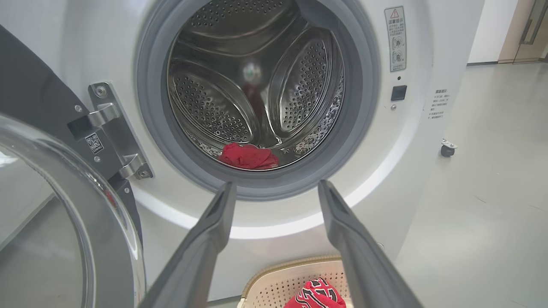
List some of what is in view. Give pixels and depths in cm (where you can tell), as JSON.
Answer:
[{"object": "door", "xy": [25, 84]}, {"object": "steel drum", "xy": [214, 107]}, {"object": "lettered red garment", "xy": [317, 295]}, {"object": "washing machine", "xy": [394, 165], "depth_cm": 37.3}, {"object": "basket", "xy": [274, 285]}]

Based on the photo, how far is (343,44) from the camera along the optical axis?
0.281 meters

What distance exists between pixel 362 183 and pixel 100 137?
0.400 metres

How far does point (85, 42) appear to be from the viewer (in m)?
0.223

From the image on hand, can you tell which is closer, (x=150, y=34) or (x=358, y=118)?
(x=150, y=34)

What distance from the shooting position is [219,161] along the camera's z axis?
37.0cm

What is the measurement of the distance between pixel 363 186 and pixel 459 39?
255 millimetres

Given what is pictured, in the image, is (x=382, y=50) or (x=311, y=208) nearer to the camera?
(x=382, y=50)

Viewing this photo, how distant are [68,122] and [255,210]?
297 mm

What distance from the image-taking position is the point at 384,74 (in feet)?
0.967

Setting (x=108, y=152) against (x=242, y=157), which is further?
(x=242, y=157)

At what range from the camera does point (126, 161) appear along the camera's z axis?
28.3cm

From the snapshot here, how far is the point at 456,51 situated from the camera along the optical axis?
0.886ft

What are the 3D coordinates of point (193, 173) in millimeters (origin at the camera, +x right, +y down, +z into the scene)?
(-136, 15, 344)

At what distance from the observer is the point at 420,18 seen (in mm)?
254

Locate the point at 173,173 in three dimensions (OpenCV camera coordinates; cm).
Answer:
(-16.6, 1.6, 33.9)

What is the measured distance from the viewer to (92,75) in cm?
24.2

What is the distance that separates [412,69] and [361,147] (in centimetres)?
13.6
